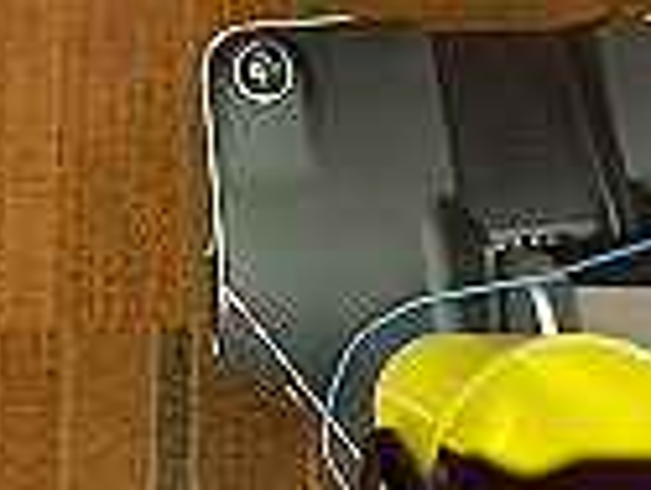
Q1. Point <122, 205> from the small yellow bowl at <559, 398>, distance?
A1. 63.6 centimetres.

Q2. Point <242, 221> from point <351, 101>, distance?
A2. 15.4 centimetres.

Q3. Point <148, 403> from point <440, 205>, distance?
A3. 50.6 centimetres.

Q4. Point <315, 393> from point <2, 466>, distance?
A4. 52.7 centimetres.

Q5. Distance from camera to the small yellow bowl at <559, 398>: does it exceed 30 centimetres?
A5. No.

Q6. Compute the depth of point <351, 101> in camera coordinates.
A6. 44.5 centimetres.

